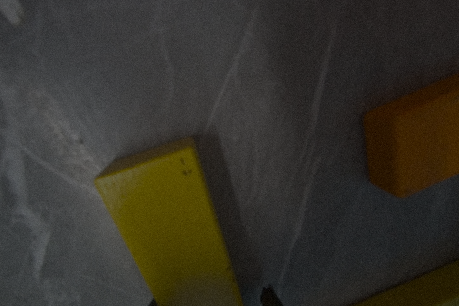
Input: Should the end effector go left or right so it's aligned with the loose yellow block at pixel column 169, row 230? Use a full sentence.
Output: The loose yellow block at pixel column 169, row 230 is positioned to the gripper's left.
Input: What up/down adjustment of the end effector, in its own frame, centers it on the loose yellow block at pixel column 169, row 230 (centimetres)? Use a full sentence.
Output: On the wrist cam picture, the loose yellow block at pixel column 169, row 230 is away from where the fingers aim, vertically, by 4.4 cm up.
